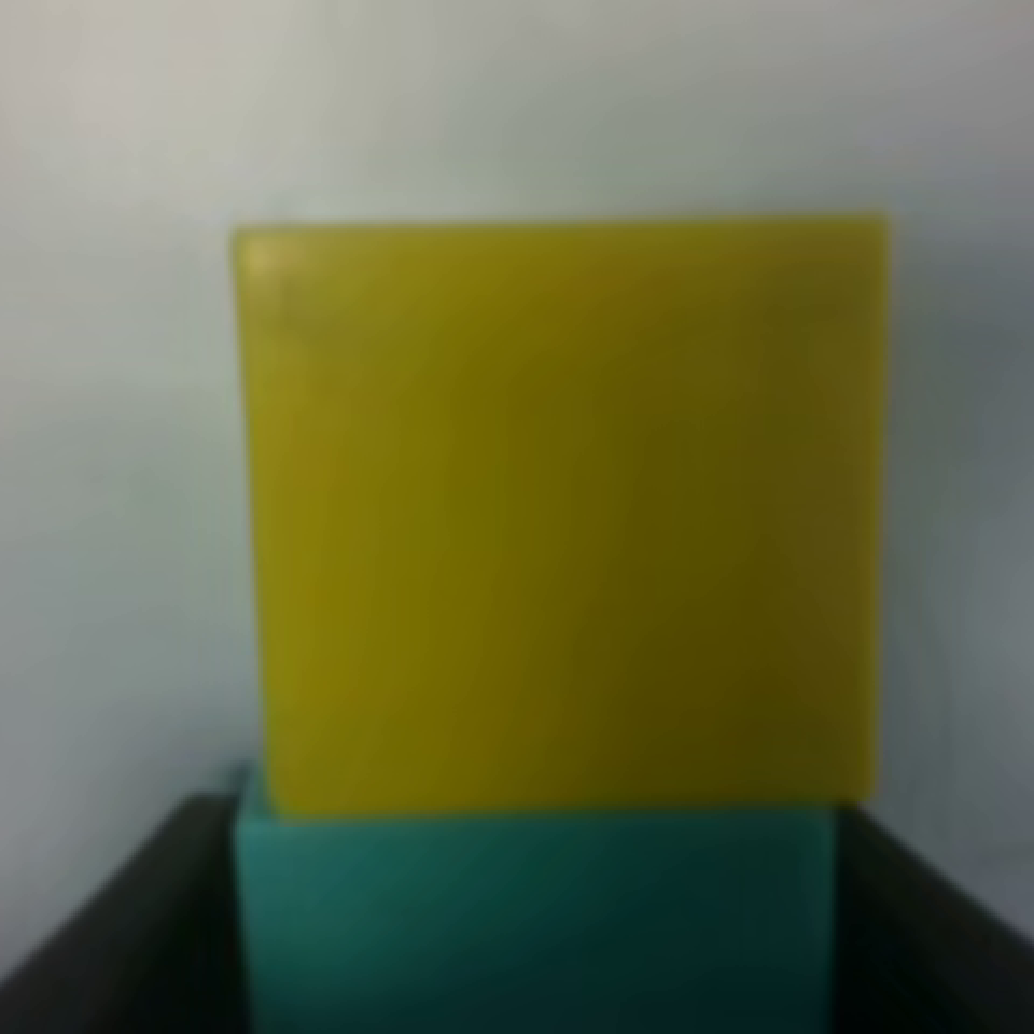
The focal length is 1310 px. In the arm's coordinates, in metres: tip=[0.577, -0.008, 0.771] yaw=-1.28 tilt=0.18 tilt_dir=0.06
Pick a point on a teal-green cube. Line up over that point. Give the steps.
Teal-green cube: at (531, 916)
Going straight down, the gripper lands at: (475, 845)
Gap right in the picture ≈ 0.002 m
Gap up in the picture ≈ 0.007 m, after correcting for the viewing angle (in raw pixels, the point is below the landing spot)
Picture right, in the arm's axes = (cos(yaw), sin(yaw)) = (cos(-1.28), sin(-1.28)) = (0.287, -0.958)
Picture up, in the arm's axes = (-sin(yaw), cos(yaw)) = (0.958, 0.287)
Move = gap right × picture right + gap up × picture up = 0.002 × (0.287, -0.958) + 0.007 × (0.958, 0.287) = (0.007, 0.000) m
Goal = tip + move = (0.577, -0.008) + (0.007, 0.000) = (0.584, -0.008) m
Distance to move = √(0.007² + 0.000²) = 0.007 m
Lined up to begin with (within 0.02 m)? 0.007 < 0.02, so yes
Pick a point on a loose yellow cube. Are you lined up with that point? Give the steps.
Loose yellow cube: at (563, 507)
Going straight down, the gripper lands at: (475, 845)
Gap right in the picture ≈ 0.004 m
Gap up in the picture ≈ 0.036 m
Picture right, in the arm's axes = (cos(yaw), sin(yaw)) = (cos(-1.28), sin(-1.28)) = (0.287, -0.958)
Picture up, in the arm's axes = (-sin(yaw), cos(yaw)) = (0.958, 0.287)
Move = gap right × picture right + gap up × picture up = 0.004 × (0.287, -0.958) + 0.036 × (0.958, 0.287) = (0.036, 0.006) m
Goal = tip + move = (0.577, -0.008) + (0.036, 0.006) = (0.613, -0.002) m
Distance to move = √(0.036² + 0.006²) = 0.036 m
Lined up (within 0.02 m)? 0.036 ≥ 0.02, so no
